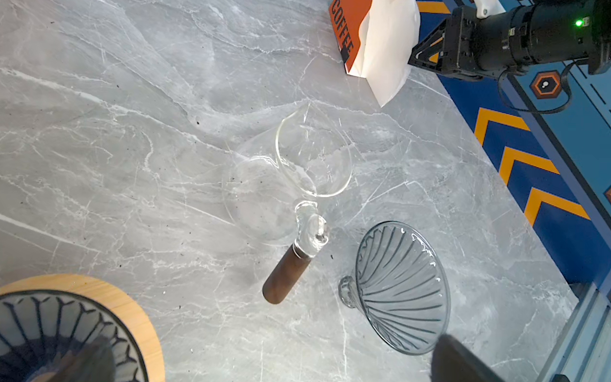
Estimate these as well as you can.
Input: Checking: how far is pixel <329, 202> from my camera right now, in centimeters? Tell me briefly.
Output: Seen from the camera, pixel <329, 202> lies at a depth of 41.3 cm.
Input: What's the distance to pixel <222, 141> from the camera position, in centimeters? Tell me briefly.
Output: From the viewpoint of this photo, pixel <222, 141> is 36.5 cm away.
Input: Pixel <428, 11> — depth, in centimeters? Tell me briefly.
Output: Pixel <428, 11> sits 66.5 cm from the camera.
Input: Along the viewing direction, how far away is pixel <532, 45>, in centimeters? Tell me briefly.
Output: The z-distance from the camera to pixel <532, 45> is 34.1 cm.
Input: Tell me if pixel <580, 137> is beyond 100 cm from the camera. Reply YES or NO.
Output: NO
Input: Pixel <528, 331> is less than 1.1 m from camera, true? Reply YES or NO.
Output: YES
